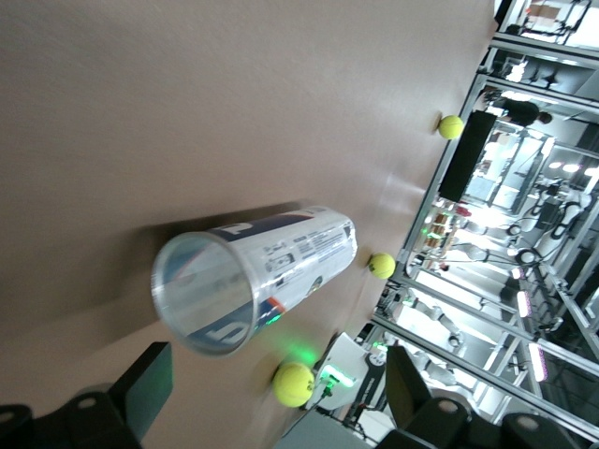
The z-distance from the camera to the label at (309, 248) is 10.5 inches.
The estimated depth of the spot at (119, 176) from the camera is 6.9 inches.
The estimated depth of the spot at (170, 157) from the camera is 7.8 inches.
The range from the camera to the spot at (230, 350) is 8.5 inches.
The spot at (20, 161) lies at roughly 5.3 inches from the camera.
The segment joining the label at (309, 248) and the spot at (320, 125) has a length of 5.7 inches.
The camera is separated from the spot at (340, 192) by 19.4 inches.
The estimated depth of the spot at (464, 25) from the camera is 31.3 inches.
